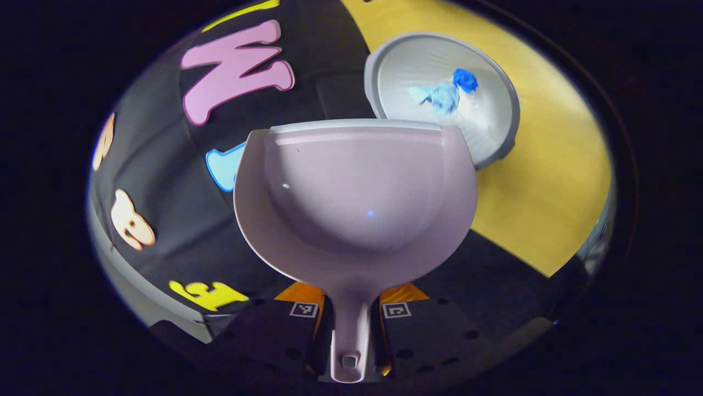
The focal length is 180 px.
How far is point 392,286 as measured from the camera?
0.10 m

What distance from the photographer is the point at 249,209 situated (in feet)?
0.39

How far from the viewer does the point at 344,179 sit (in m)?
0.14

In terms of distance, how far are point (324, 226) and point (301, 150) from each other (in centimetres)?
7.5

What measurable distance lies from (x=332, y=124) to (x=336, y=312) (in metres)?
0.16

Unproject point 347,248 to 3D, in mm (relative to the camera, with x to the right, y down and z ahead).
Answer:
(-3, 46, 138)

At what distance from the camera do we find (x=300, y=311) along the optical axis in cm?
6.8

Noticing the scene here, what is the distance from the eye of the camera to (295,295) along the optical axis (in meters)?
0.09

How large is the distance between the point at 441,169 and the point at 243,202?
0.548 ft

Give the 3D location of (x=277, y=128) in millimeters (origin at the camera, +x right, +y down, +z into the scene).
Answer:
(-69, -74, 139)

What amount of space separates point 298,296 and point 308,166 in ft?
0.37

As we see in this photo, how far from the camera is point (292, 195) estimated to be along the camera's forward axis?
5.65 inches

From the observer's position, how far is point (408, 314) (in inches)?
2.50

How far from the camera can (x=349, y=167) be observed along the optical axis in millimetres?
138

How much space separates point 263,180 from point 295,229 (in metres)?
0.06

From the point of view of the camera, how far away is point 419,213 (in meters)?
0.14

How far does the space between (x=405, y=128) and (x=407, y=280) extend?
130mm

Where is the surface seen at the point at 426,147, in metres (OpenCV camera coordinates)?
(0.065, -0.051, 0.134)
